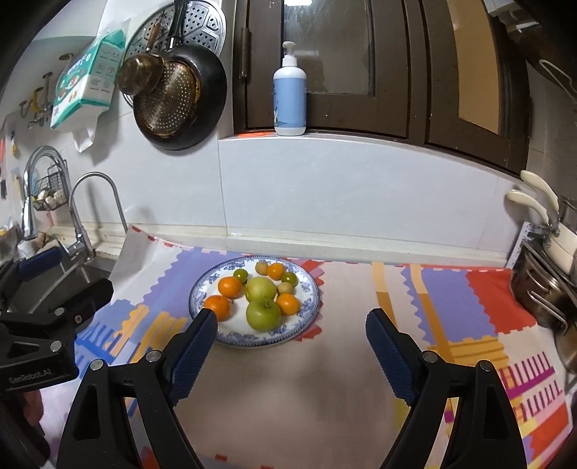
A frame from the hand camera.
The camera sees the spot at pixel column 366, row 117 at a depth of three hundred sixty-four millimetres.
The camera sees the spot at pixel column 128, row 194 at a depth of four hundred fifty-three millimetres.
The camera sees the spot at pixel column 412, row 334 at a depth of two hundred eighty-eight millimetres.
The camera sees the spot at pixel column 123, row 282 at a depth of three hundred seventy-nine millimetres.
The camera sees the spot at pixel column 317, row 145 at a depth of three hundred fifty millimetres.
The camera sees the spot at pixel column 343, row 213 at a depth of four hundred nine millimetres.
